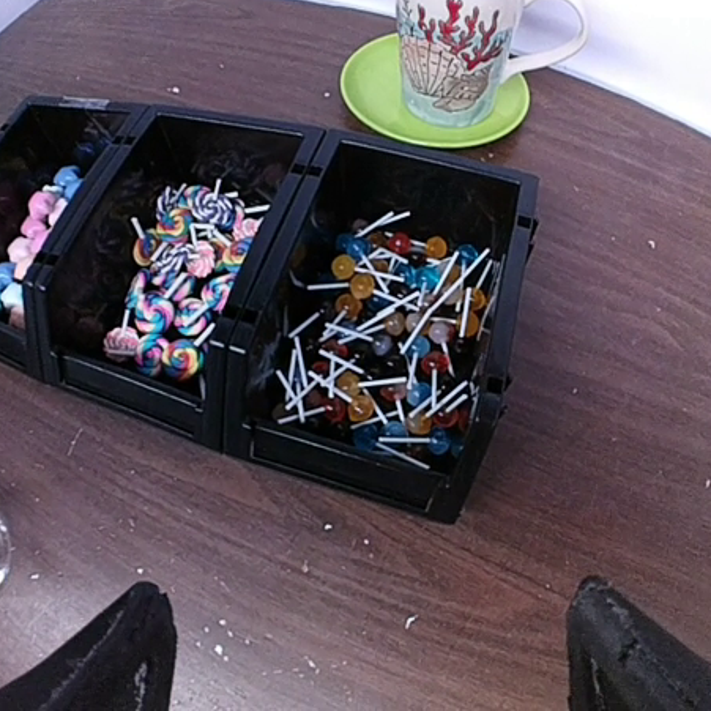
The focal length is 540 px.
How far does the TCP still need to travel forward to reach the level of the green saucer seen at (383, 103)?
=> It's 0.376 m.
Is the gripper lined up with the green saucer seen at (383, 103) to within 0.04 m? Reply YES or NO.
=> NO
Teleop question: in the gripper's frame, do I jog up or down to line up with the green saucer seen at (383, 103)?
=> Move the gripper up.
